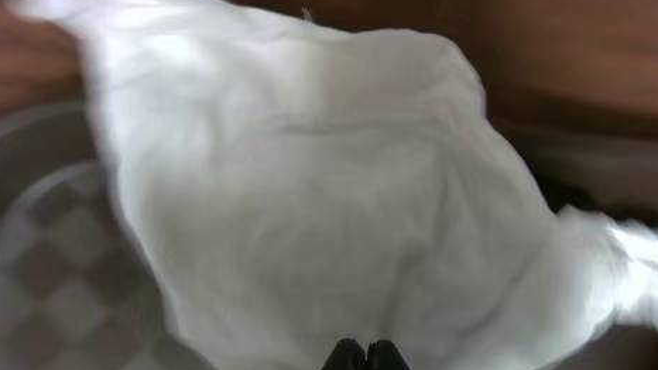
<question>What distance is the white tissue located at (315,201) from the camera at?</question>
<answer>0.110 meters</answer>
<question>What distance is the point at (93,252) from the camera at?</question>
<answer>0.117 meters</answer>
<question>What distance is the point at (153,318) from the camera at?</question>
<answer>0.117 meters</answer>
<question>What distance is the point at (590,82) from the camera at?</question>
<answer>0.124 meters</answer>
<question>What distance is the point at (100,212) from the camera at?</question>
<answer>0.118 meters</answer>
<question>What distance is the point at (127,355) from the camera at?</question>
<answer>0.117 meters</answer>
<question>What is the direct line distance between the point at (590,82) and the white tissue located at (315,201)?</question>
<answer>0.084 meters</answer>
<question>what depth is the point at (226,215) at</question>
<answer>0.112 meters</answer>
